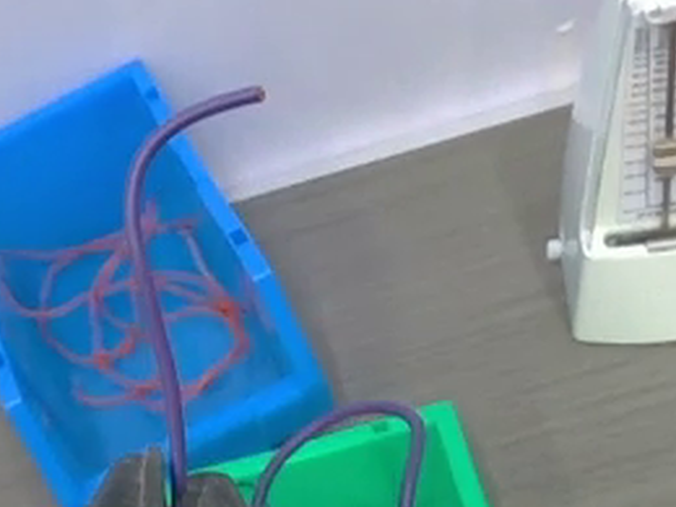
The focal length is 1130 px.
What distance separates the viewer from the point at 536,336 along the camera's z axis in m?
0.645

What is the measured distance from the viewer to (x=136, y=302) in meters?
0.692

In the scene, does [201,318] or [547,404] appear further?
[201,318]

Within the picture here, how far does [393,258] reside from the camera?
0.701m

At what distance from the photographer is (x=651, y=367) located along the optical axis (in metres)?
0.620

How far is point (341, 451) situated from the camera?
1.737 ft

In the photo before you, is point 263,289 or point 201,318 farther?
point 201,318

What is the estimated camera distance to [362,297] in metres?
0.685

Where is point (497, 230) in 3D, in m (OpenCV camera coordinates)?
(0.094, -0.013, 0.700)

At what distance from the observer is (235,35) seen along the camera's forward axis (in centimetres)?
69.5

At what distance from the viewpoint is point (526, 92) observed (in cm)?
76.9

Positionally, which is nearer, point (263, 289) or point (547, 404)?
point (263, 289)

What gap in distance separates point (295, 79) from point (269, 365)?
0.624 ft

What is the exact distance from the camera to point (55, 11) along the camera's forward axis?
2.148ft

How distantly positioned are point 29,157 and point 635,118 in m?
0.352

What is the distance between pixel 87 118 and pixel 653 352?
0.354 metres

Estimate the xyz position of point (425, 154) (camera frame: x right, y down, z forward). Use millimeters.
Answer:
(54, -63, 753)

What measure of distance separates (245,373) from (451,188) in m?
0.180

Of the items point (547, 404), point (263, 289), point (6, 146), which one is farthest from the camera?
point (6, 146)

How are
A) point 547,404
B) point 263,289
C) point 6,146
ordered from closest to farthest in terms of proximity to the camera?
point 263,289, point 547,404, point 6,146

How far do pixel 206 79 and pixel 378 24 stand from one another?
0.363 ft

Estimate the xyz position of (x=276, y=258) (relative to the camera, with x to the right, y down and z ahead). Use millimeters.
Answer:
(-40, 4, 716)

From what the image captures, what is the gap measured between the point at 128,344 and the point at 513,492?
0.248 meters
